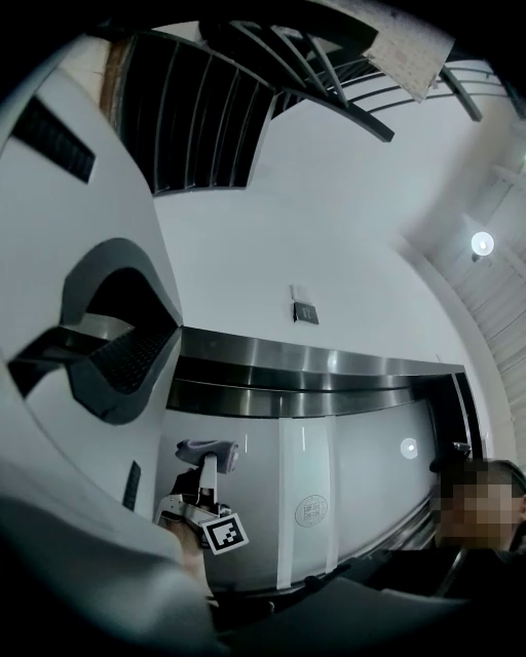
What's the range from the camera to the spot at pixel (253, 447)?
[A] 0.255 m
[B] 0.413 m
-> B
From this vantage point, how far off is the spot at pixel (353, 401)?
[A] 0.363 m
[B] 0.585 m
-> B
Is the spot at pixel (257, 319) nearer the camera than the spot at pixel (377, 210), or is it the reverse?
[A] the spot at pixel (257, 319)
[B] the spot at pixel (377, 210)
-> A
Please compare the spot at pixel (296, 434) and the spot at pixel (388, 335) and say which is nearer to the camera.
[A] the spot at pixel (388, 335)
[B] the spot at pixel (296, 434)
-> B
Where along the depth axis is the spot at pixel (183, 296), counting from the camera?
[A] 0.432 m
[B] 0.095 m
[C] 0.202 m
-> A
